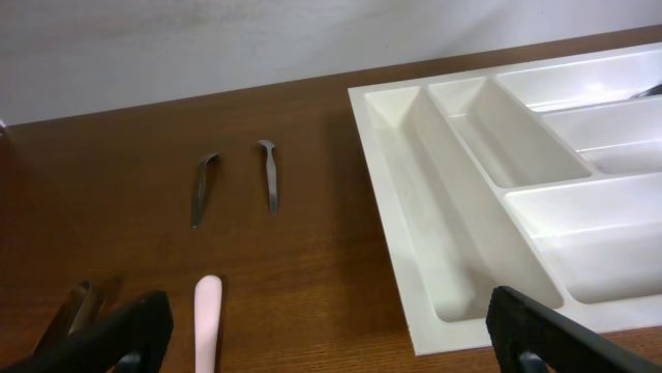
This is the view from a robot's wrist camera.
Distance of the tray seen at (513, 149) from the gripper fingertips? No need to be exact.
0.33 m
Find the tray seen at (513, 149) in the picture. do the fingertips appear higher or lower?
lower
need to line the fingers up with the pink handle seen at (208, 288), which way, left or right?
left
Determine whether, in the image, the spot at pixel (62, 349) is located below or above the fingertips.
below
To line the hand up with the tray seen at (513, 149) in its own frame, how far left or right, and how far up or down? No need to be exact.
right 0.19 m, down 0.05 m
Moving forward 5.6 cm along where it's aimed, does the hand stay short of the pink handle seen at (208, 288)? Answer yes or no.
yes
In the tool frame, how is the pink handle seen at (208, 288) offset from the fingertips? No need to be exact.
left 0.10 m, down 0.12 m, forward 0.14 m
